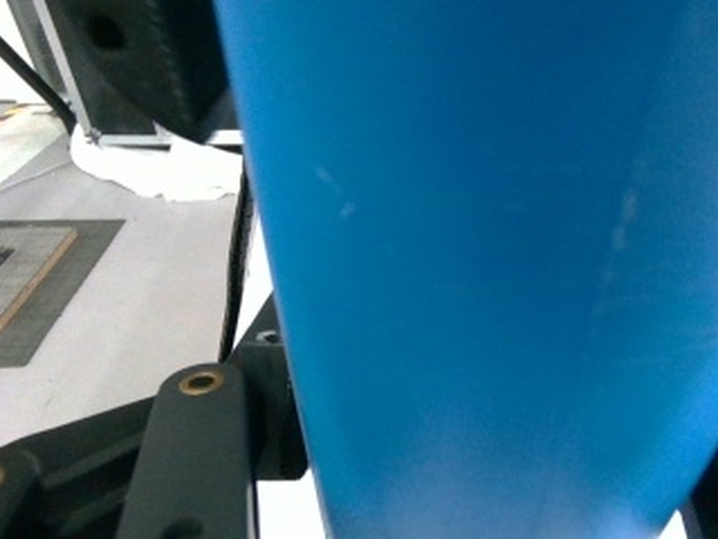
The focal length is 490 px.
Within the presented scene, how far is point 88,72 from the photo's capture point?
1.734 m

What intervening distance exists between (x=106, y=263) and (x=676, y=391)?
1592 millimetres

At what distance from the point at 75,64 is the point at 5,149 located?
66.2 centimetres

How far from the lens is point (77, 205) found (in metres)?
1.726

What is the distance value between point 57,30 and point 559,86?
203.1cm

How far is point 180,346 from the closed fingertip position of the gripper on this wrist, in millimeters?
1173

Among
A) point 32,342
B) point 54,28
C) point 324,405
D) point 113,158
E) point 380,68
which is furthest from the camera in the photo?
point 113,158

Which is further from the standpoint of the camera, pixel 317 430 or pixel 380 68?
pixel 317 430

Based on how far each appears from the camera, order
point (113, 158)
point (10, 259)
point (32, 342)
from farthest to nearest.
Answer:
point (113, 158)
point (10, 259)
point (32, 342)

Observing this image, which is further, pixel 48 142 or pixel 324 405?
pixel 48 142

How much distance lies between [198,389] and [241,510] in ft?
0.084

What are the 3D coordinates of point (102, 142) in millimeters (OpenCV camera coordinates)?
(-950, -472, 1888)

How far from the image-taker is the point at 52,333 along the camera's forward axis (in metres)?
1.234

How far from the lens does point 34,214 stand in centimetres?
168.2

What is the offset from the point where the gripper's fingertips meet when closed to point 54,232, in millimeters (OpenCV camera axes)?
(-939, -119, 1446)

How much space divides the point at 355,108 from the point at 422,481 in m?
0.045

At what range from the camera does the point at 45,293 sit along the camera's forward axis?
1.357 m

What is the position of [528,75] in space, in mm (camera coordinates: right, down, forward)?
(12, -14, 33)

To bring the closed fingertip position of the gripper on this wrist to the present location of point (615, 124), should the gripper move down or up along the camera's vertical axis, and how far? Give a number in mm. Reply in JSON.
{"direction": "up", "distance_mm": 17}

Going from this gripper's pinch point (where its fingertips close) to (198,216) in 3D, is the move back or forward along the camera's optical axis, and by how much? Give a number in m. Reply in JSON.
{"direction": "forward", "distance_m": 1.528}

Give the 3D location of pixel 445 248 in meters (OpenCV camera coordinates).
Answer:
(0.008, -0.002, 0.042)

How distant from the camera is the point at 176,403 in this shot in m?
0.074

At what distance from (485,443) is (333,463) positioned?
2.1 cm

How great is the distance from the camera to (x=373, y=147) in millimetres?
39

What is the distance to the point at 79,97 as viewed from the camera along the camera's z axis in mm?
1797

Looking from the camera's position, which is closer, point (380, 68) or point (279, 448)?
point (380, 68)

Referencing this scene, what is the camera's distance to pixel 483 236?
0.041 meters
